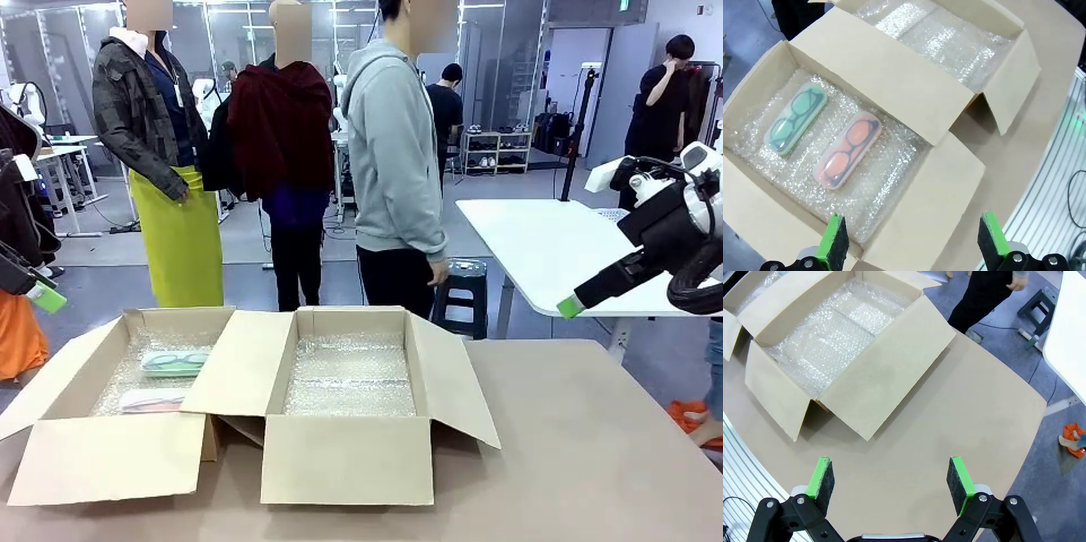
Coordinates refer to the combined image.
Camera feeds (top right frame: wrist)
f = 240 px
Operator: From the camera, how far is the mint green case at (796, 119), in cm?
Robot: 42.1 centimetres.
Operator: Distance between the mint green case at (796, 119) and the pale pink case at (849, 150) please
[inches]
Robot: 4.8 inches.
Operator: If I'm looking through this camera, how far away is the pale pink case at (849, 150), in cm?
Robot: 45.6 centimetres.
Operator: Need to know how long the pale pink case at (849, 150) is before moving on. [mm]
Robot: 168 millimetres.
